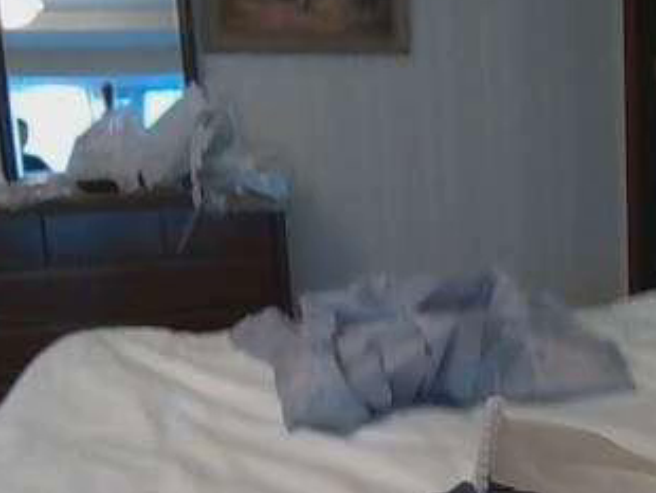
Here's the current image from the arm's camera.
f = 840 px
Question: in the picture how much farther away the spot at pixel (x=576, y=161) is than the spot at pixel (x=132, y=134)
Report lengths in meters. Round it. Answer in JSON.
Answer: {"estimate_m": 0.6}

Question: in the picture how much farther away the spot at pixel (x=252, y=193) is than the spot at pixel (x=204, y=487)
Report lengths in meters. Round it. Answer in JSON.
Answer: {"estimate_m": 2.2}

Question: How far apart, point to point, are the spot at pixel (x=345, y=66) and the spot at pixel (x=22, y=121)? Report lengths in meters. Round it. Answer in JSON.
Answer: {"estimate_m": 1.2}

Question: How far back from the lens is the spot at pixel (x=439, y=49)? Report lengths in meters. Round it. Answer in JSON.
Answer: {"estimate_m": 3.5}

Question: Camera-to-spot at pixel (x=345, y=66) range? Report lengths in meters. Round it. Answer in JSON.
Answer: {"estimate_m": 3.4}

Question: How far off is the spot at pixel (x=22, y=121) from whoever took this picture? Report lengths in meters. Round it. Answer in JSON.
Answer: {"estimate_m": 3.2}

